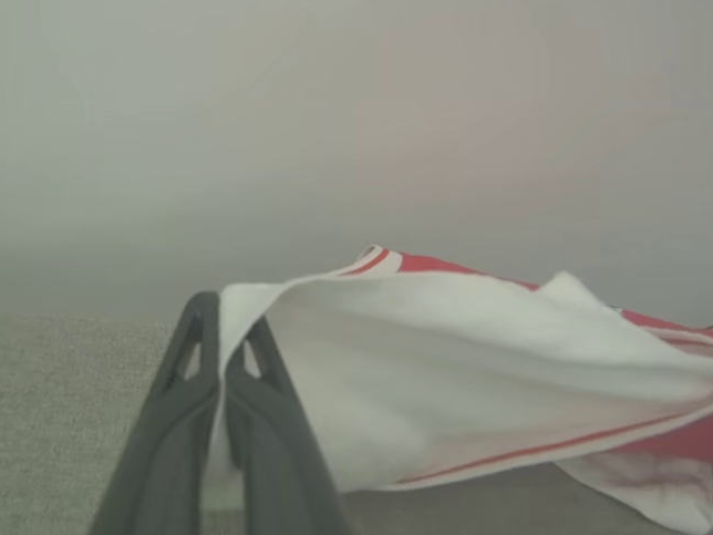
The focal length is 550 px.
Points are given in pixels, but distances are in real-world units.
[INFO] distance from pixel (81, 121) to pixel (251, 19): 13 centimeters
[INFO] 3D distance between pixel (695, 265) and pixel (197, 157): 39 centimeters
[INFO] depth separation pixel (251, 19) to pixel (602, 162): 9 centimeters
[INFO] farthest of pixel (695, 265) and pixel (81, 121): pixel (695, 265)
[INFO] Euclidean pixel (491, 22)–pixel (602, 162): 13 centimeters
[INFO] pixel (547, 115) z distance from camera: 37 centimeters
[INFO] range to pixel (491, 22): 33 centimeters
